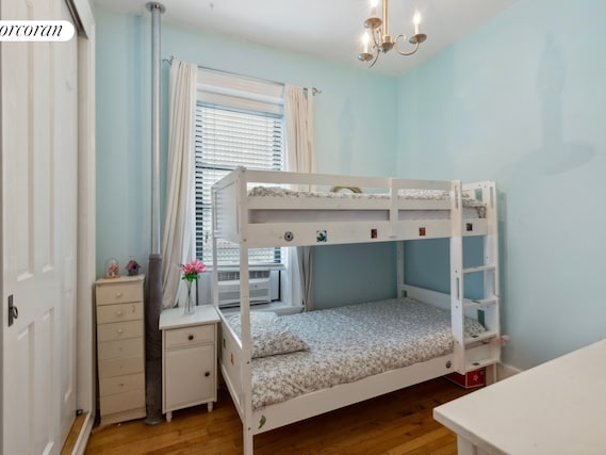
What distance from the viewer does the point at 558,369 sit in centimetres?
98

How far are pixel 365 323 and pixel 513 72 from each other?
2.30 m

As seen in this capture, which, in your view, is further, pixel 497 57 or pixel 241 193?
pixel 497 57

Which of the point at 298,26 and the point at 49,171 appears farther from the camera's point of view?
the point at 298,26

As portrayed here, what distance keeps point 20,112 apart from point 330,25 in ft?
7.37

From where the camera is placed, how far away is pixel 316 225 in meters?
1.66

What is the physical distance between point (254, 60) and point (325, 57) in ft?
2.47

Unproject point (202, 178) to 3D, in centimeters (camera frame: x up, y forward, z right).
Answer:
(43, 253, -88)

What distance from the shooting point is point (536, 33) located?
85.1 inches

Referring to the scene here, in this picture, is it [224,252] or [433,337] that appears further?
[224,252]

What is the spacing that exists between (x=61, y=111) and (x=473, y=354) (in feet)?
10.2

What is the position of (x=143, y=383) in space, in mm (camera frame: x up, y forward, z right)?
(-1064, 1972, -1094)

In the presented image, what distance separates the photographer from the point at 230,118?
2.62 metres

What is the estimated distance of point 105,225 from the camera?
216 cm

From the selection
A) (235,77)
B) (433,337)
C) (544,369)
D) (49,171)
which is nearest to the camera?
(544,369)

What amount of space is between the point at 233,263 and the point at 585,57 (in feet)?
9.65

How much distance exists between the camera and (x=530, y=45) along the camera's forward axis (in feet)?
7.20

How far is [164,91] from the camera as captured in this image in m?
2.33

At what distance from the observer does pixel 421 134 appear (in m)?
3.10

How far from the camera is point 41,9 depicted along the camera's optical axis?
1.27 metres

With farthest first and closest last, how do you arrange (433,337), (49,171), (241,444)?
(433,337)
(241,444)
(49,171)

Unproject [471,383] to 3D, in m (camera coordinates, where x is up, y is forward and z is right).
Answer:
(-1.25, 2.35, 1.35)

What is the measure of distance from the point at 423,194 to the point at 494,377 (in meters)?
1.59
